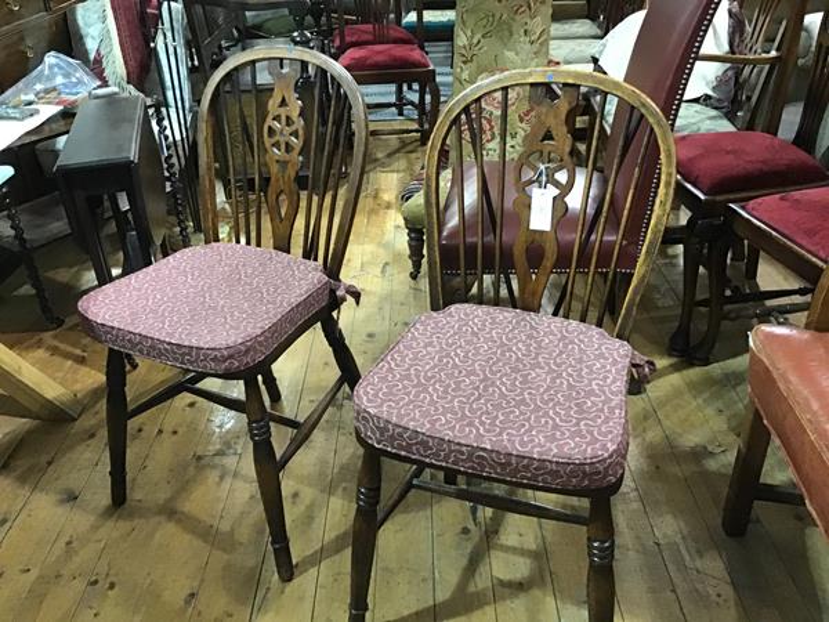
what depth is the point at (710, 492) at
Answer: 2.07 m.
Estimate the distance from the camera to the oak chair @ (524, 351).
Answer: 1.69 m.
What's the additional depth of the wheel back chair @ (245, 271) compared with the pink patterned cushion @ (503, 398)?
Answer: 0.33 m.
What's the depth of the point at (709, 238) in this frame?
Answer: 2.31 m.
